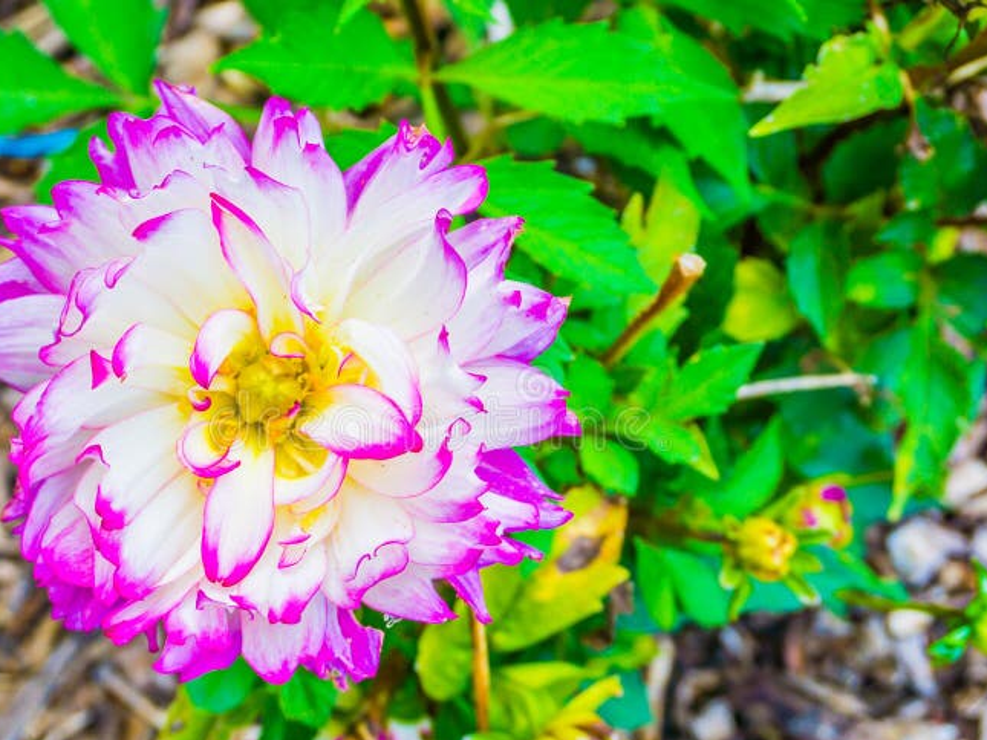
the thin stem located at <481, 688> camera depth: 48.5 cm
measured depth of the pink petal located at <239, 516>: 37.9 cm
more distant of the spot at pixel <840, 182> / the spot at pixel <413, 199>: The spot at pixel <840, 182>
